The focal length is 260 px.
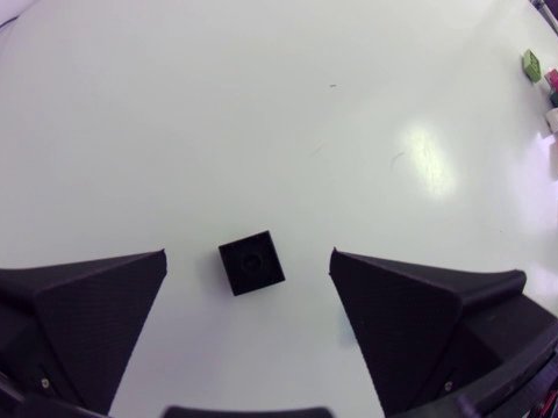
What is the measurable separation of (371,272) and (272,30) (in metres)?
0.224

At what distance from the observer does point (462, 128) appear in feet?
0.655

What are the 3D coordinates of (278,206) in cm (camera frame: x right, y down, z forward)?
(0.0, -0.2, 17.9)

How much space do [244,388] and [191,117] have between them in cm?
20.7

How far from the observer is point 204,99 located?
7.46 inches

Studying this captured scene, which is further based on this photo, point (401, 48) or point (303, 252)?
point (401, 48)

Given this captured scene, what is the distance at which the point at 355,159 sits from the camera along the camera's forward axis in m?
0.188

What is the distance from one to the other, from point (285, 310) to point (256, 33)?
23.3 cm

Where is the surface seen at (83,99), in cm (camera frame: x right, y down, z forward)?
(-18.5, -10.4, 18.5)

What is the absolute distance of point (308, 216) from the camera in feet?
0.588

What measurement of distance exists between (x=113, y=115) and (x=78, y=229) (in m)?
0.102

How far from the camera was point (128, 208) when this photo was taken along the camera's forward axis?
17.3cm

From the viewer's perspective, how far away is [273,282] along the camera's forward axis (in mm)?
151

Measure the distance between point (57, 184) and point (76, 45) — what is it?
7.06 inches

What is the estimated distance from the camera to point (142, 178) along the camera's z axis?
177 mm

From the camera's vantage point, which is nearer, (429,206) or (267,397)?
(267,397)

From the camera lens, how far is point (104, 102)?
0.186 m

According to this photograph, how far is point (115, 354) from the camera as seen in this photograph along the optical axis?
63 millimetres

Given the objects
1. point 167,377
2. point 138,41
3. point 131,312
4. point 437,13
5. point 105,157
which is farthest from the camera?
point 437,13

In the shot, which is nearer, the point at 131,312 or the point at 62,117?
the point at 131,312

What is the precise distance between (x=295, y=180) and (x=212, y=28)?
0.555ft

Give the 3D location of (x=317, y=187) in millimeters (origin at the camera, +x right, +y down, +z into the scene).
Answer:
(27, -15, 183)

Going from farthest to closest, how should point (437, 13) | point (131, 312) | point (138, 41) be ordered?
point (437, 13)
point (138, 41)
point (131, 312)
